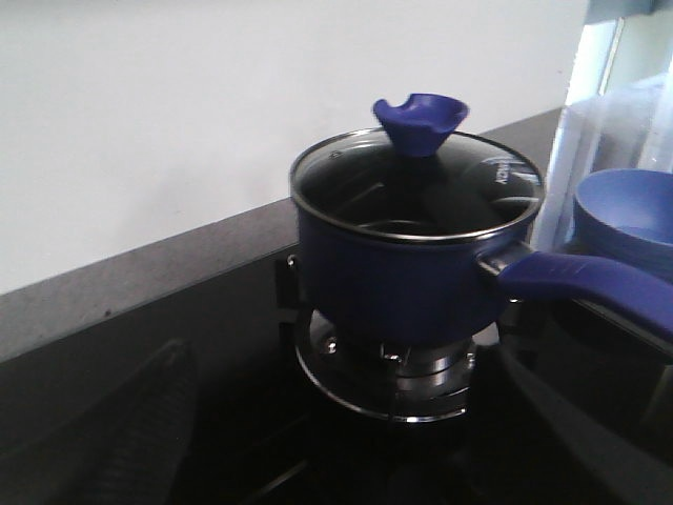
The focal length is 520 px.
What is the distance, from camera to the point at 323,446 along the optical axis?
345mm

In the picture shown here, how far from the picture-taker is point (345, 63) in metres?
0.595

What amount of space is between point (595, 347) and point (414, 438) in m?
0.174

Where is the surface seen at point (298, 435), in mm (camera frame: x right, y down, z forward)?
(-26, 138, 353)

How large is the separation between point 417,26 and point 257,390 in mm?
471

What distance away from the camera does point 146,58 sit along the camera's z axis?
464 millimetres

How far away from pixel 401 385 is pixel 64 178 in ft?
1.125

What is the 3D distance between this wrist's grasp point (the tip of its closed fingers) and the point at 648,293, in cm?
17.1

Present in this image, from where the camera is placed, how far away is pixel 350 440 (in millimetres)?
348

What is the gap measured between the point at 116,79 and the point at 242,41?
12.5 cm

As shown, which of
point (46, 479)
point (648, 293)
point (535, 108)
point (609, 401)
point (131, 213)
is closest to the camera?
point (46, 479)

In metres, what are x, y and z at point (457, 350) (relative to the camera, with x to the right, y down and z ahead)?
(0.088, 0.087, 0.377)

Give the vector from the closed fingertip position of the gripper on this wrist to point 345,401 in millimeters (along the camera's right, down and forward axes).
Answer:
(6, 86, 248)

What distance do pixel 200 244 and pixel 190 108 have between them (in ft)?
0.455

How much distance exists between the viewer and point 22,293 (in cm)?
48.1

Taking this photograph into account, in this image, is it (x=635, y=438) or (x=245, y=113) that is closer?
(x=635, y=438)

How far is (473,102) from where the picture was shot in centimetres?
75.9

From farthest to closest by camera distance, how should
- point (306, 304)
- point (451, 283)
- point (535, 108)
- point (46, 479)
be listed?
point (535, 108)
point (306, 304)
point (451, 283)
point (46, 479)

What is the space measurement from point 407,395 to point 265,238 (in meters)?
0.255

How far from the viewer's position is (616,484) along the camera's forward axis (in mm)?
66

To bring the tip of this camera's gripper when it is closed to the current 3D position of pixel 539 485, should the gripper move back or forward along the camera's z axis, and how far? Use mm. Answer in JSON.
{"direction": "back", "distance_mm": 35}

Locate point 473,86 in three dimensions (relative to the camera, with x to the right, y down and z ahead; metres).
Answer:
(0.195, -0.206, 0.744)

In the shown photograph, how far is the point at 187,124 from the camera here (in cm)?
51.3

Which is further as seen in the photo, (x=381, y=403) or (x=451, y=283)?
(x=381, y=403)

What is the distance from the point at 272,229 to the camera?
570mm

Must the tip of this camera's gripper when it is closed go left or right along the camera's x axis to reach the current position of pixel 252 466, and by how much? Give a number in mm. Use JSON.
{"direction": "left", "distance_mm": 54}

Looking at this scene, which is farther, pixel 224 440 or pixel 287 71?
pixel 287 71
